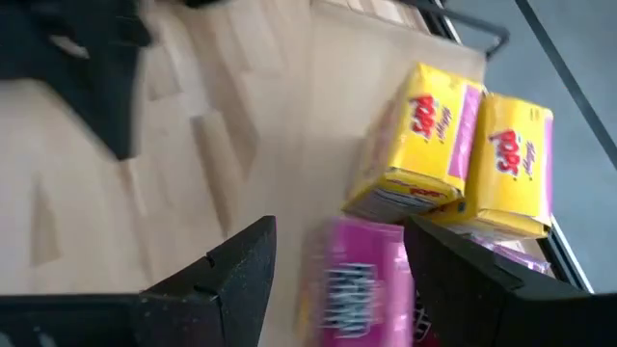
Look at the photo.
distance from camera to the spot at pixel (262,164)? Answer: about 427mm
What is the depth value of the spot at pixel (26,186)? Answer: about 384mm
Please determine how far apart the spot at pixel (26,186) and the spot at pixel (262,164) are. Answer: about 291mm
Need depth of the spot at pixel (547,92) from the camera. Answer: about 1594mm
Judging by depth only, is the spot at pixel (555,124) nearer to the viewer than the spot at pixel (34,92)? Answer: no
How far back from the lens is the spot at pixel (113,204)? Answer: about 390mm
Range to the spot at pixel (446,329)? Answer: about 79mm
